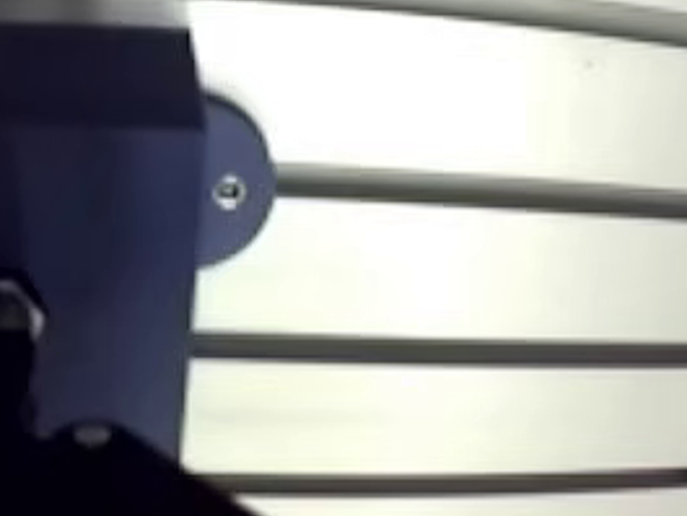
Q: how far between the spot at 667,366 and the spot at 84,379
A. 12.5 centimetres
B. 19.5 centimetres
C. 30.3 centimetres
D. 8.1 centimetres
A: B. 19.5 centimetres
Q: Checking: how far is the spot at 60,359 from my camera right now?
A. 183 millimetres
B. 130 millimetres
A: A. 183 millimetres
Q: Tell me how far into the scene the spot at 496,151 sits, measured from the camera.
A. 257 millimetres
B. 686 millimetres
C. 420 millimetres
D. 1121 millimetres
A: A. 257 millimetres
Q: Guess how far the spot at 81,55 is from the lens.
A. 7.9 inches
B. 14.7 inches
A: A. 7.9 inches
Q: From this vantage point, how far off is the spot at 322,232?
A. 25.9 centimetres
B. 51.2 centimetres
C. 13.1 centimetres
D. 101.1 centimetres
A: A. 25.9 centimetres
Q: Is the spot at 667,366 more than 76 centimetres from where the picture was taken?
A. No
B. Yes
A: A. No
